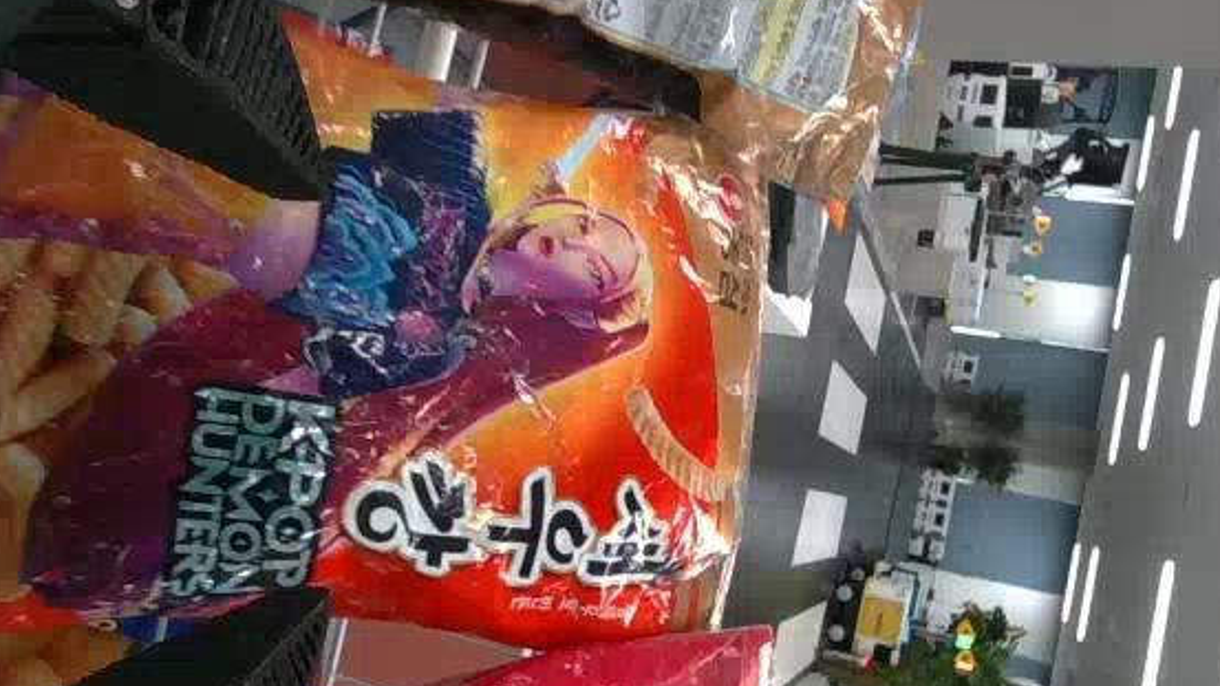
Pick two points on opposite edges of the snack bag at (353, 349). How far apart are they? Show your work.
Real span ~ 13.9 cm
Edges: (350, 611), (358, 53)
Span in the image = sqrt((358 - 350)**2 + (611 - 53)**2) = 558 px
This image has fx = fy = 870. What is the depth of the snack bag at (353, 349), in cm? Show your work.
Distance = focal length * real span / span in the image = 870 * 13.9 / 558 = 21.7 cm
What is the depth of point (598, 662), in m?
0.24
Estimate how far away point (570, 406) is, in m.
0.23
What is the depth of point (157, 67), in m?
0.12
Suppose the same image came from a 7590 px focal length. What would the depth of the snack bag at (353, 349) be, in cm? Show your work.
Distance = focal length * real span / span in the image = 7590 * 13.9 / 558 = 189.1 cm
